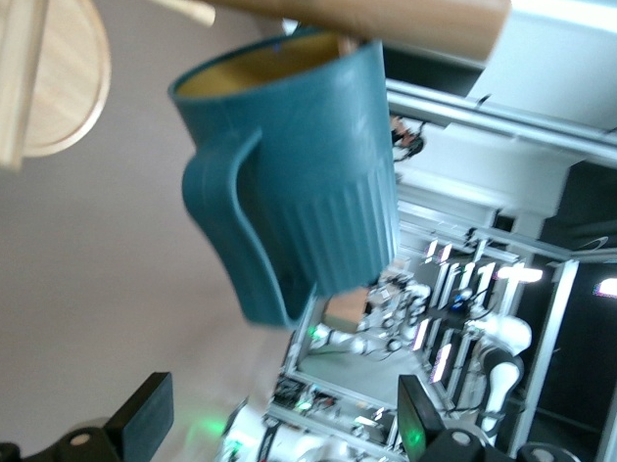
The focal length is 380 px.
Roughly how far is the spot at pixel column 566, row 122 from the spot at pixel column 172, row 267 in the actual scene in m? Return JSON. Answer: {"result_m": 0.722}
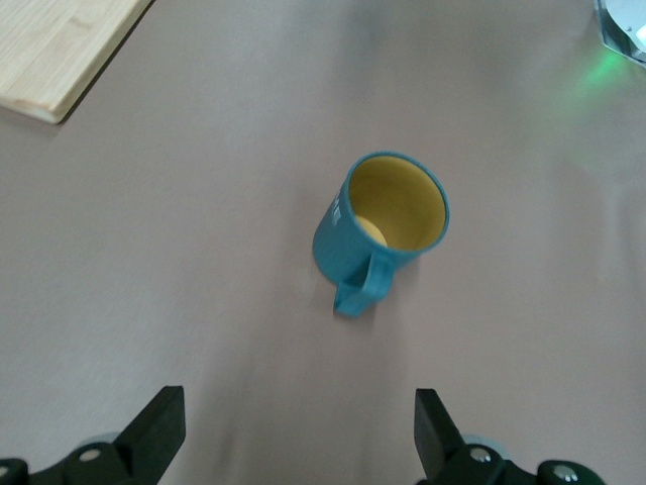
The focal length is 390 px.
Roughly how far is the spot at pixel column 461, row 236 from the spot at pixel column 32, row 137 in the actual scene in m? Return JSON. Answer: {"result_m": 0.385}
